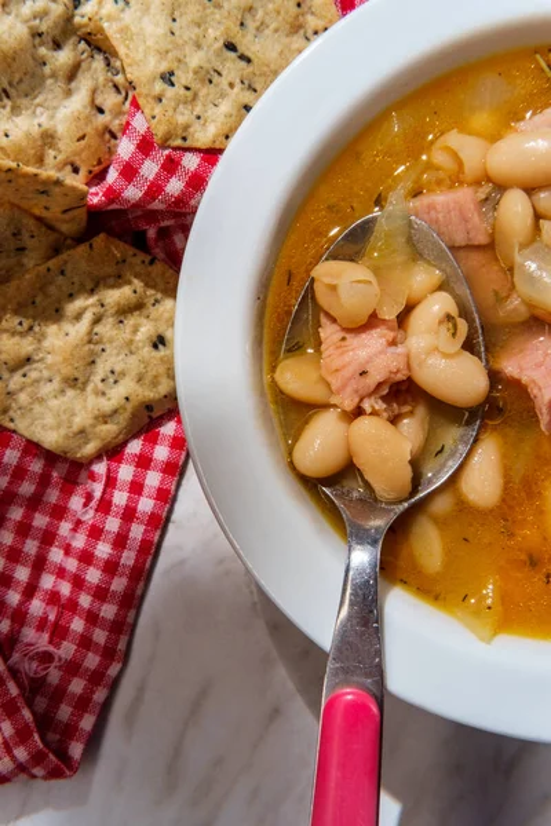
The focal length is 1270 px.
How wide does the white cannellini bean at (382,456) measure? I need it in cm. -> 1.1 centimetres
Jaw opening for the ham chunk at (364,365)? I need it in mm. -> 16 millimetres
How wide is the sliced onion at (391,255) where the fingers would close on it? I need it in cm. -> 1.0 centimetres
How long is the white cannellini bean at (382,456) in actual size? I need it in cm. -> 1.7 centimetres
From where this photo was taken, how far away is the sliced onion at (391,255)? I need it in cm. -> 24.7 centimetres
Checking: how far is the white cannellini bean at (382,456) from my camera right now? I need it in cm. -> 24.0 centimetres
